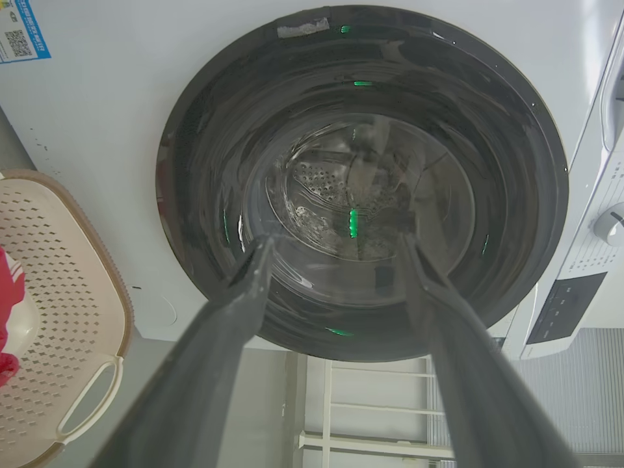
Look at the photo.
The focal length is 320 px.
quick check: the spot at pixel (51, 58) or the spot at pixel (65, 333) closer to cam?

The spot at pixel (51, 58).

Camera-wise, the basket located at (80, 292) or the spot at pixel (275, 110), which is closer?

The spot at pixel (275, 110).

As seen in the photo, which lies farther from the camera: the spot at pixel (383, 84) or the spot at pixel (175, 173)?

The spot at pixel (175, 173).

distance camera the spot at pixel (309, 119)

14.1 inches.

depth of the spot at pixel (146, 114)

15.5 inches.

